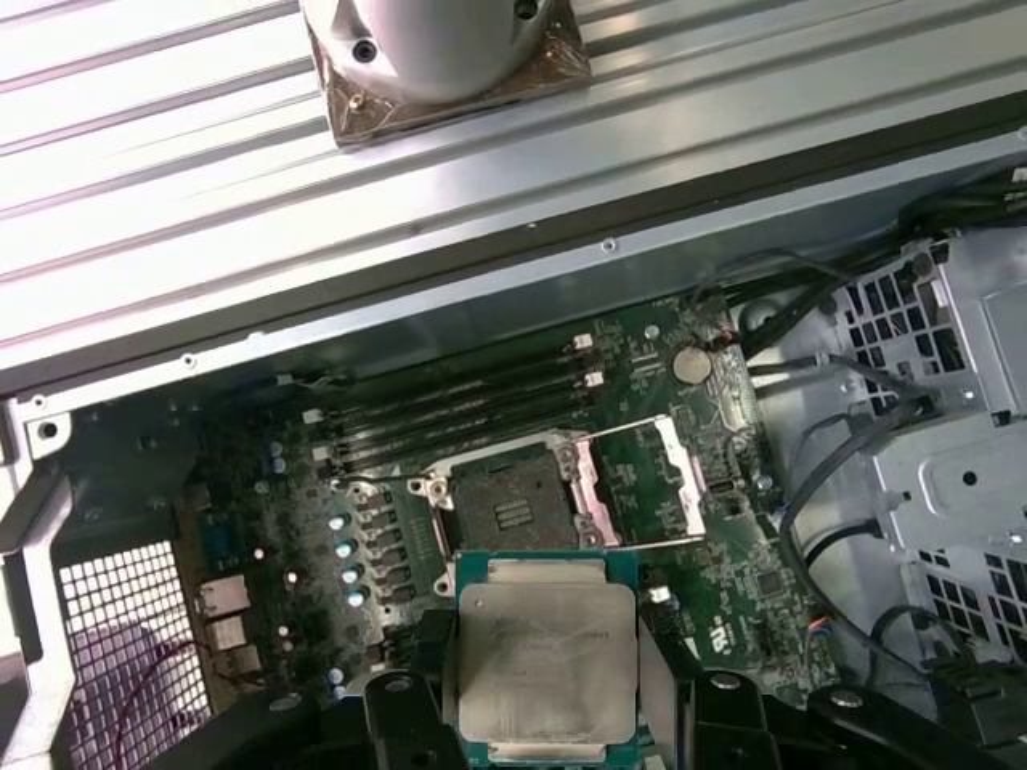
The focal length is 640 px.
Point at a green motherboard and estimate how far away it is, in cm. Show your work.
Location: (340, 528)
Edges: (250, 596), (779, 491)
Apparent size = √((779 − 250)² + (596 − 491)²) = 539 px
True size ≈ 28.2 cm
Distance = focal length × true size / apparent size = 640 × 28.2 / 539 = 33.5 cm
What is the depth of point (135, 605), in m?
0.270
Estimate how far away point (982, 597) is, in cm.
29.9
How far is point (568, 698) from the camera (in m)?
0.151
